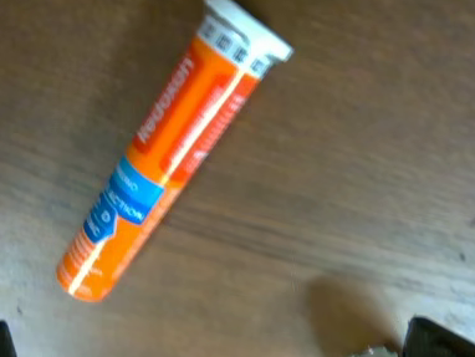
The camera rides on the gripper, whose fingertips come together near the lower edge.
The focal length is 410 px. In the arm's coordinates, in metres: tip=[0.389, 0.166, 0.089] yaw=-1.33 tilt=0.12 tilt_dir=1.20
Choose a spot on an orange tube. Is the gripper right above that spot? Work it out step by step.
Orange tube: at (234, 50)
Going straight down, the gripper lands at: (233, 188)
Offset right in the picture: about 0.001 m
Offset up in the picture: about 0.062 m
Picture right, in the arm's axes = (cos(yaw), sin(yaw)) = (cos(-1.33), sin(-1.33)) = (0.238, -0.971)
Picture up, in the arm's axes = (-sin(yaw), cos(yaw)) = (0.971, 0.238)
Move = offset right * picture right + offset up * picture up = 0.001 * (0.238, -0.971) + 0.062 * (0.971, 0.238) = (0.060, 0.014) m
New position = tip + move = (0.389, 0.166) + (0.060, 0.014) = (0.449, 0.180) m
Distance to move = sqrt(0.060^2 + 0.014^2) = 0.062 m
Lined up (within 0.02 m)? 0.062 >= 0.02, so no
